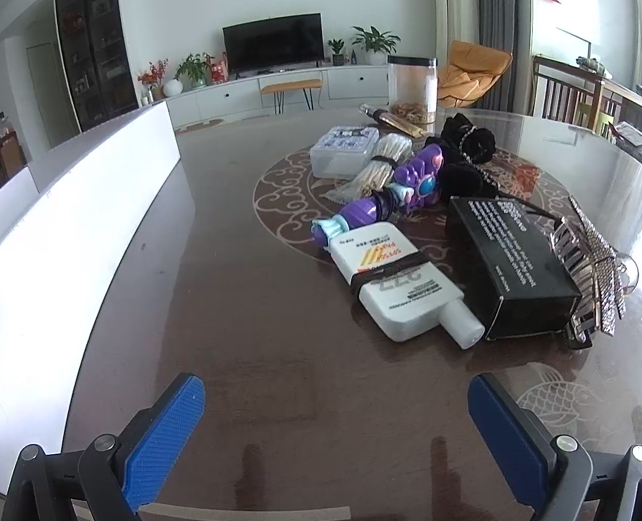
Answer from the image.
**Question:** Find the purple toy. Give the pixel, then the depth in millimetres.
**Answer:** x=393, y=192, 228 mm

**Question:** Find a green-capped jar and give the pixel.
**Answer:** not in view

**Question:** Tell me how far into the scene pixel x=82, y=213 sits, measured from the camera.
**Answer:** 187 mm

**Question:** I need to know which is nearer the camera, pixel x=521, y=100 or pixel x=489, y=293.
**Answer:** pixel x=489, y=293

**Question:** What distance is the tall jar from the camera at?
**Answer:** 445 mm

